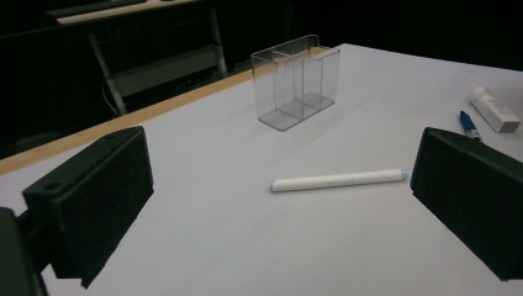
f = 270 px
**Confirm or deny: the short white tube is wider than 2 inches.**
no

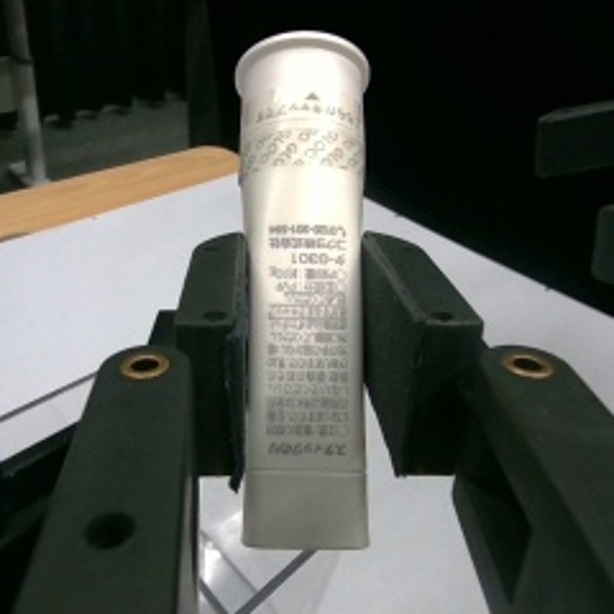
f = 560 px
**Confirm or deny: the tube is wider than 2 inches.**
no

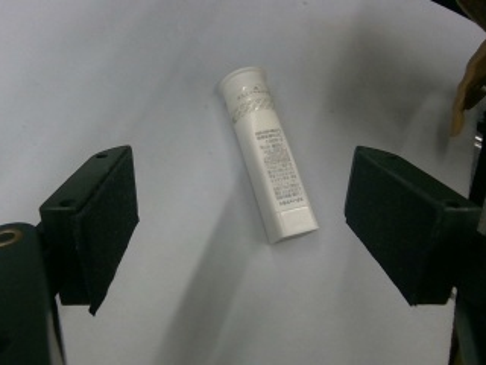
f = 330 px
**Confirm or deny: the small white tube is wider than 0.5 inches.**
yes

